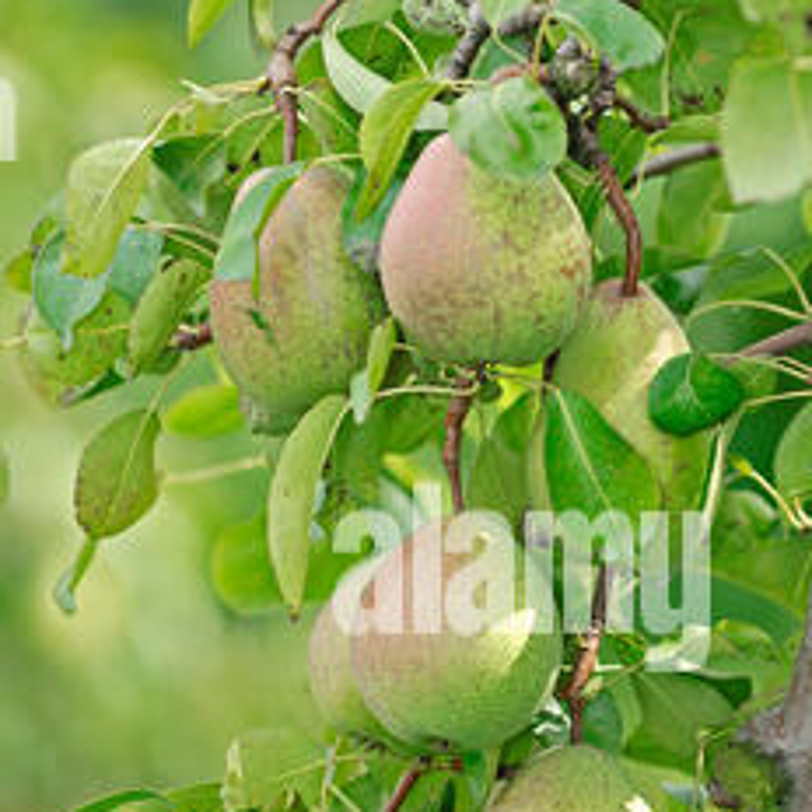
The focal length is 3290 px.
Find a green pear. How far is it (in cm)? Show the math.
Pixel: (295, 306)
Edges: (271, 432), (327, 169)
Size in the image = √((327 − 271)² + (432 − 169)²) = 269 px
Physical size ≈ 8.2 cm
Distance = focal length × physical size ÷ size in the image = 3290 × 8.2 ÷ 269 = 100.3 cm
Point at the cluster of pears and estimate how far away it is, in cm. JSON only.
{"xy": [505, 663], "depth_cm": 98.7}
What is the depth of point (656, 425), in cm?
99.8
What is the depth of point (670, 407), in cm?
98.8
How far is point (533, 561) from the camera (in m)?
1.021
